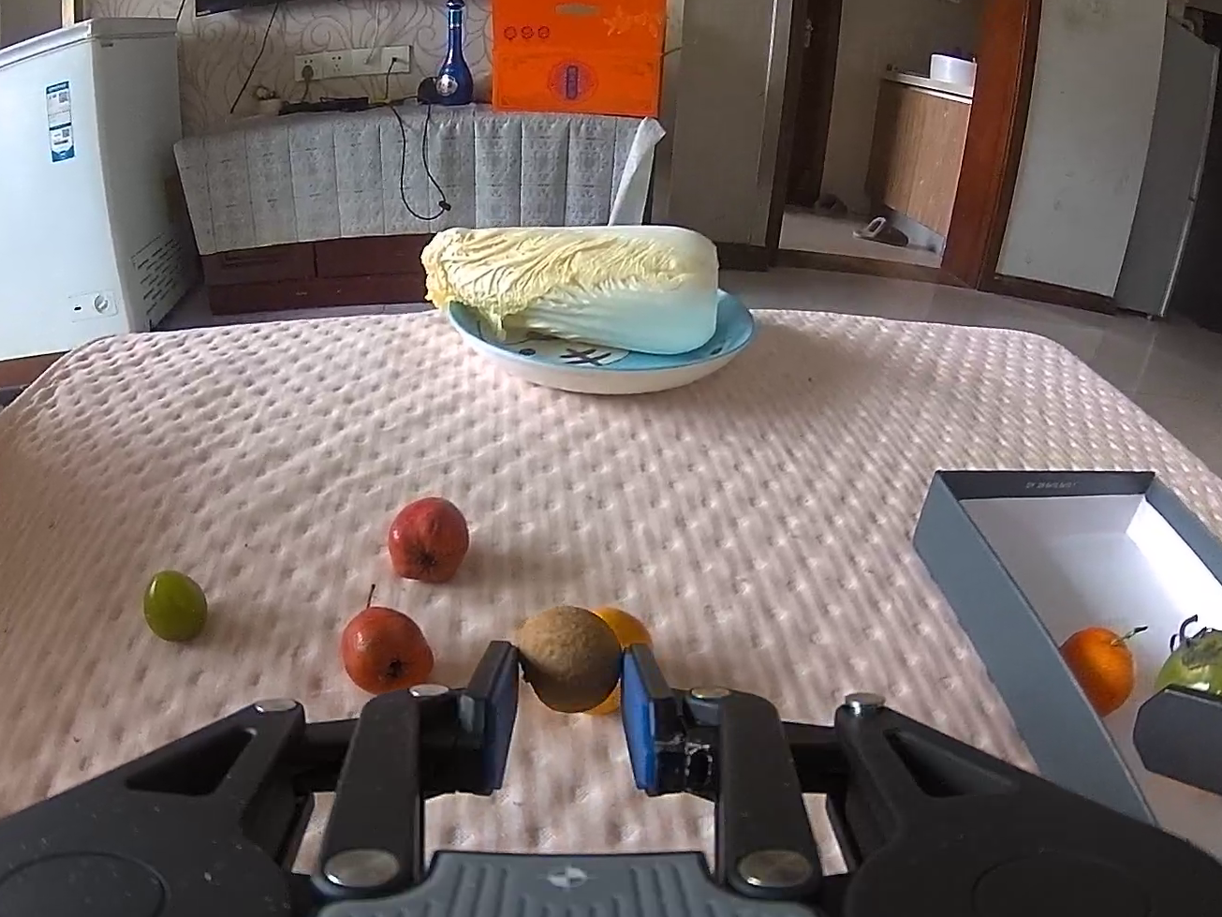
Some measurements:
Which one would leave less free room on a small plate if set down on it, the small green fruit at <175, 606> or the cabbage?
the cabbage
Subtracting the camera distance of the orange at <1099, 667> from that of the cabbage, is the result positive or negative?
positive
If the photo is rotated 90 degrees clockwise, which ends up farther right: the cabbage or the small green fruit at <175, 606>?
the cabbage
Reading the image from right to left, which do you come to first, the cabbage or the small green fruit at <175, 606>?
the cabbage
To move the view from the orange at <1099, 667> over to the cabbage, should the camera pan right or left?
left
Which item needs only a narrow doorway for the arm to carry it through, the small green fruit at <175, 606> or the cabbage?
the small green fruit
